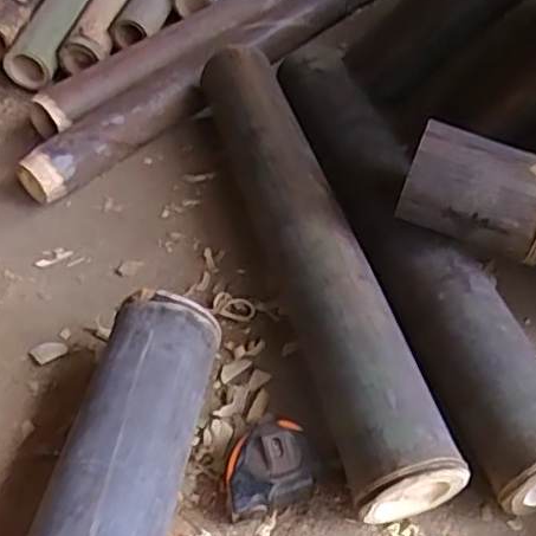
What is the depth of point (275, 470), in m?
0.480
